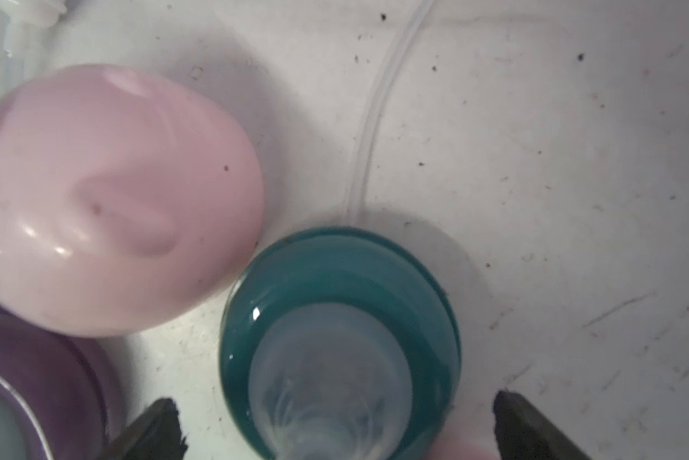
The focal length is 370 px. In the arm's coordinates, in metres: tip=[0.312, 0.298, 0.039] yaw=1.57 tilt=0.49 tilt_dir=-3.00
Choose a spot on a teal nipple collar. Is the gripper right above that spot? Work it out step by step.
Teal nipple collar: at (340, 341)
Going straight down, the gripper lands at: (335, 417)
Gap right in the picture ≈ 0.001 m
Gap up in the picture ≈ 0.021 m
Picture right, in the arm's axes = (cos(yaw), sin(yaw)) = (cos(1.57), sin(1.57)) = (0.001, 1.000)
Picture up, in the arm's axes = (-sin(yaw), cos(yaw)) = (-1.000, 0.001)
Move = gap right × picture right + gap up × picture up = 0.001 × (0.001, 1.000) + 0.021 × (-1.000, 0.001) = (-0.021, 0.001) m
Goal = tip + move = (0.312, 0.298) + (-0.021, 0.001) = (0.291, 0.299) m
Distance to move = √((-0.021)² + 0.001²) = 0.021 m
Lined up (within 0.02 m)? 0.021 ≥ 0.02, so no
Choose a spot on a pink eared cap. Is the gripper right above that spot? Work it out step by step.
Pink eared cap: at (102, 214)
Going straight down, the gripper lands at: (335, 417)
Gap right in the picture ≈ -0.043 m
Gap up in the picture ≈ 0.048 m
Picture right, in the arm's axes = (cos(yaw), sin(yaw)) = (cos(1.57), sin(1.57)) = (0.001, 1.000)
Picture up, in the arm's axes = (-sin(yaw), cos(yaw)) = (-1.000, 0.001)
Move = gap right × picture right + gap up × picture up = -0.043 × (0.001, 1.000) + 0.048 × (-1.000, 0.001) = (-0.048, -0.043) m
Goal = tip + move = (0.312, 0.298) + (-0.048, -0.043) = (0.264, 0.255) m
Distance to move = √((-0.048)² + (-0.043)²) = 0.064 m
Lined up (within 0.02 m)? 0.064 ≥ 0.02, so no
